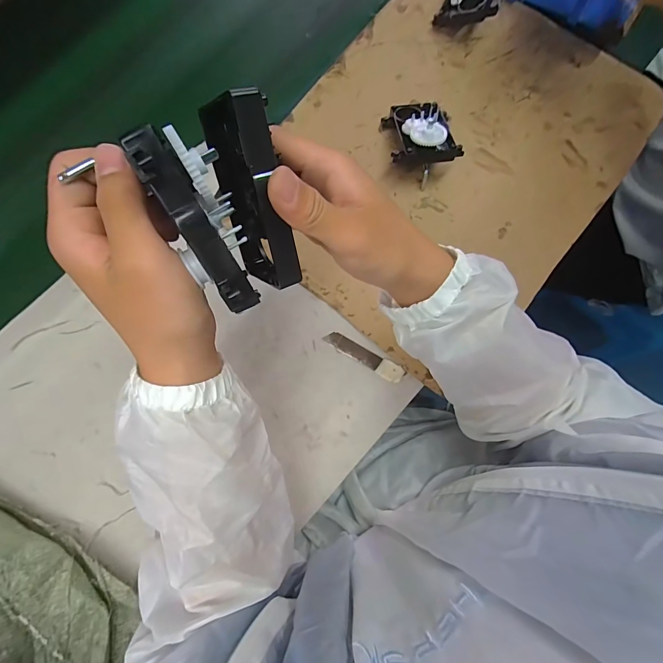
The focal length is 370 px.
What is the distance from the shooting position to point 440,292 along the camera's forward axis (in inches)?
10.06

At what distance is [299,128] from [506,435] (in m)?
0.436

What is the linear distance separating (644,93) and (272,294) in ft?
1.902

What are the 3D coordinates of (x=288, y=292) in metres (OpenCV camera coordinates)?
(-0.050, -0.045, 0.437)

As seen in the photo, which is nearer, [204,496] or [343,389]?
[204,496]

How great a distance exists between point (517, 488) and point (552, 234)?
0.332m

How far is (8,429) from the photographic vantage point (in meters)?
0.402

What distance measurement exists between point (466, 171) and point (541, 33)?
0.252 m

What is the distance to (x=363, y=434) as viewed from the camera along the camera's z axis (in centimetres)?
41.7

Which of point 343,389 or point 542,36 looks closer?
point 343,389

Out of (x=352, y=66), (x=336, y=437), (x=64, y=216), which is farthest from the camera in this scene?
(x=352, y=66)

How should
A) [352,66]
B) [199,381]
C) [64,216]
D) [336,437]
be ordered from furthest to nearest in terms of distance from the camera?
1. [352,66]
2. [336,437]
3. [199,381]
4. [64,216]

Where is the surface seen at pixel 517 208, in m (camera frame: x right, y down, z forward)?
(0.236, -0.156, 0.475)

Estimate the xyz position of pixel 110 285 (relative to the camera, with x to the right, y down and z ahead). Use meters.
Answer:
(-0.112, -0.023, 0.189)

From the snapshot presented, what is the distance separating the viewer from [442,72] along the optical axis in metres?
0.513

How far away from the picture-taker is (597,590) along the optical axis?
0.597 ft

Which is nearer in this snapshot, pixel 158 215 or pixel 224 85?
pixel 158 215

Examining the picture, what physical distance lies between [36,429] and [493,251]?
1.854ft

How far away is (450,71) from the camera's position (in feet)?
1.685

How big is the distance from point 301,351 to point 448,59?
454mm

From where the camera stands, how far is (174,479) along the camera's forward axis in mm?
227

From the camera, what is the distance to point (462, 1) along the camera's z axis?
0.512m

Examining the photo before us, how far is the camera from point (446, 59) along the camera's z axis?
519 mm
